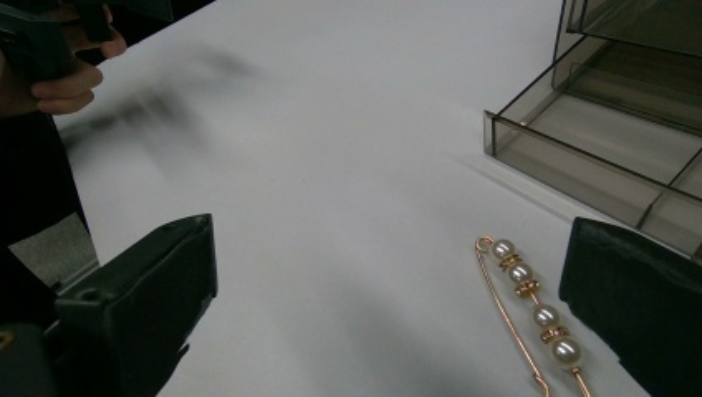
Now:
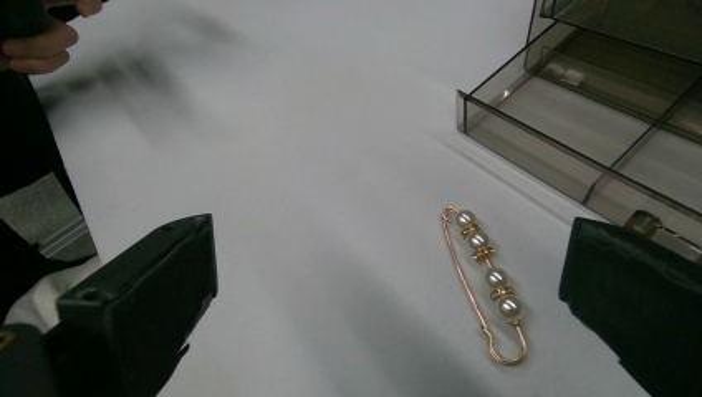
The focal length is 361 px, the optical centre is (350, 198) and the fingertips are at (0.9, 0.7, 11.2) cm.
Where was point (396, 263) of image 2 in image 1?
[427, 300]
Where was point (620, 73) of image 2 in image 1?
[663, 85]
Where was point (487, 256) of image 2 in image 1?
[532, 291]
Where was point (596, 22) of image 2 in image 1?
[628, 34]
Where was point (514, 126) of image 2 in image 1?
[549, 145]
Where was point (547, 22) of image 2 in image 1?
[575, 37]
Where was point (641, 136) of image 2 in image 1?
[698, 152]
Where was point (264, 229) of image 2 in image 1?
[276, 259]
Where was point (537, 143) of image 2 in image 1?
[578, 162]
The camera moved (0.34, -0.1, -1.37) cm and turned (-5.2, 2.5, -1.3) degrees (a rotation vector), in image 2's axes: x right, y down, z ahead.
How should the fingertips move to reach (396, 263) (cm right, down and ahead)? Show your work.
In image 1: (427, 300)
Lens distortion: small
With the camera's turn undone = (427, 300) rotated by (5.2, -2.5, 1.3) degrees = (407, 266)
Disparity in x = 407 − 396 = 11 px
Pixels from centre = 407 − 350 = 57 px
Depth = (focal length × move right − pixels from centre × move ahead) / disparity = (361 × 0.34 − 57 × (-1.37)) / 11 = (122.74 − (-78.09)) / 11 = 200.83 / 11 = 18.3 cm
Right of the camera = (x − centre x) × depth / focal length = (396 − 350) × 18.3 / 361 = 2.3 cm
Down from the camera = (y − centre y) × depth / focal length = (263 − 198) × 18.3 / 361 = 3.3 cm
Offset = (right, down, depth) − fingertips = (2.3, 3.3, 18.3) − (0.9, 0.7, 11.2) = (1.4, 2.6, 7.1) cm
Between the fingers? no
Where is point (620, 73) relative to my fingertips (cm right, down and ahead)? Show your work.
In image 1: (663, 85)
Lens distortion: small
With the camera's turn undone = (663, 85) rotated by (5.2, -2.5, 1.3) degrees = (648, 60)
Disparity in x = 648 − 620 = 28 px
Pixels from centre = 648 − 350 = 298 px
Depth = (focal length × move right − pixels from centre × move ahead) / disparity = (361 × 0.34 − 298 × (-1.37)) / 28 = (122.74 − (-408.26)) / 28 = 531 / 28 = 19.0 cm
Right of the camera = (x − centre x) × depth / focal length = (620 − 350) × 19.0 / 361 = 14.2 cm
Down from the camera = (y − centre y) × depth / focal length = (73 − 198) × 19.0 / 361 = -6.6 cm
Offset = (right, down, depth) − fingertips = (14.2, -6.6, 19.0) − (0.9, 0.7, 11.2) = (13.3, -7.3, 7.8) cm
Between the fingers? no
